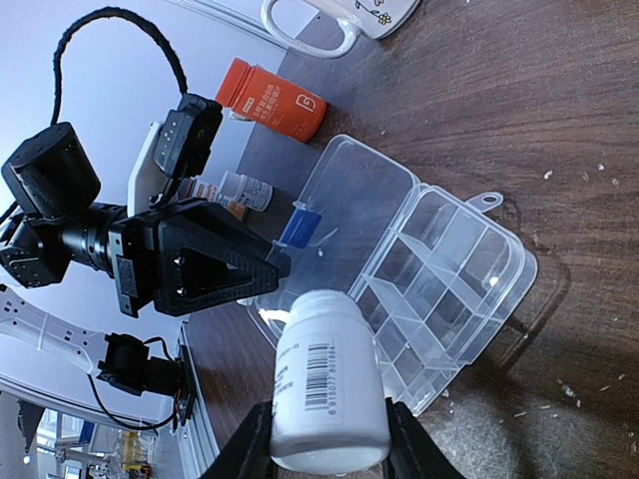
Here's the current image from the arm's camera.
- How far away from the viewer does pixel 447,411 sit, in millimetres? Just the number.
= 110
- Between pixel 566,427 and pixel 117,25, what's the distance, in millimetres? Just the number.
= 942
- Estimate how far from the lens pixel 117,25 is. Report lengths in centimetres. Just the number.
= 58.7
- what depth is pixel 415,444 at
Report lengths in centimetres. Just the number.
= 6.6
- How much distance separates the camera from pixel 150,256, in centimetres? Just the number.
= 19.9
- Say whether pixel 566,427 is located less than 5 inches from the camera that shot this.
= Yes.
